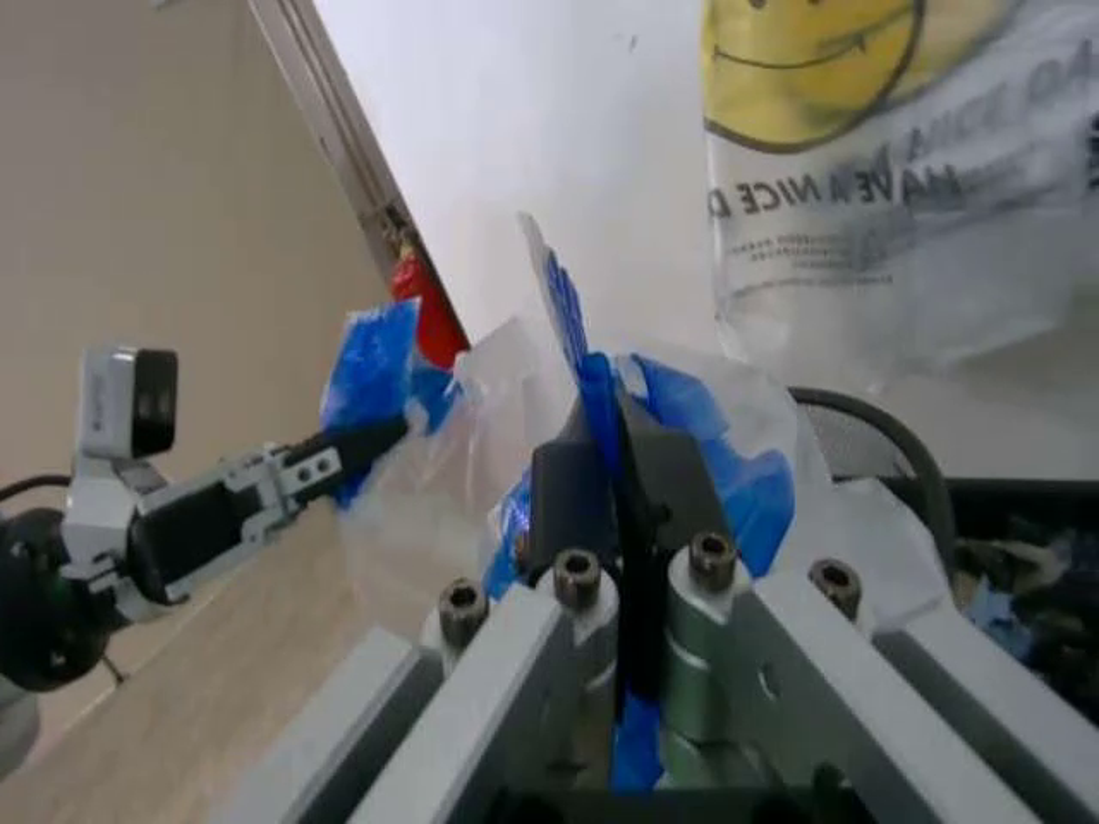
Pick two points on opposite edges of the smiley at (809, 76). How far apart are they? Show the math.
Real span ~ 12.4 cm
Edge pixels: (704, 76), (902, 76)
Span in the image = 902 - 704 = 198 px
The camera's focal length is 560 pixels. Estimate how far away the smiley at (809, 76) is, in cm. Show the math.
Distance from the camera = focal length * real span / span in the image = 560 * 12.4 / 198 = 35.1 cm
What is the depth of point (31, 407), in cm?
173.1
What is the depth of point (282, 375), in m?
2.119
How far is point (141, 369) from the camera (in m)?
0.271
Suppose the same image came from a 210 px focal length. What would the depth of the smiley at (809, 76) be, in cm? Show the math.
Distance from the camera = focal length * real span / span in the image = 210 * 12.4 / 198 = 13.2 cm
